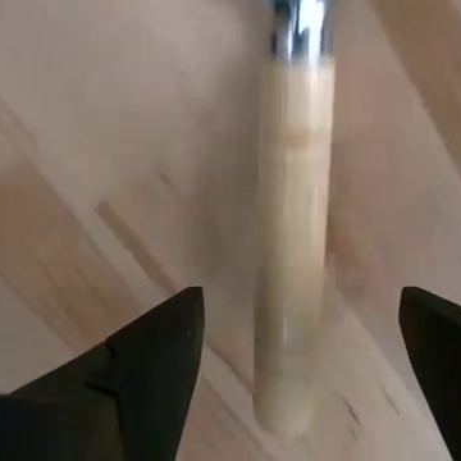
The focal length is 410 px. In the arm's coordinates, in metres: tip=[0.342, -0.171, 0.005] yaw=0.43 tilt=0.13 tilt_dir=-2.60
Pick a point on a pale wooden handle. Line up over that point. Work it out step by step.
Pale wooden handle: pixel (297, 96)
Spot straight below the gripper: (309, 300)
Error right in the picture ≈ -0.004 m
Error up in the picture ≈ 0.051 m
Picture right, in the arm's axes = (cos(yaw), sin(yaw)) = (cos(0.43), sin(0.43)) = (0.909, 0.417)
Picture up, in the arm's axes = (-sin(yaw), cos(yaw)) = (-0.417, 0.909)
Move = error right · picture right + error up · picture up = -0.004 · (0.909, 0.417) + 0.051 · (-0.417, 0.909) = (-0.025, 0.045) m
Target = tip + move = (0.342, -0.171) + (-0.025, 0.045) = (0.317, -0.126) m
Length of the move = √((-0.025)² + 0.045²) = 0.051 m
Already lined up (within 0.02 m)? 0.051 ≥ 0.02, so no
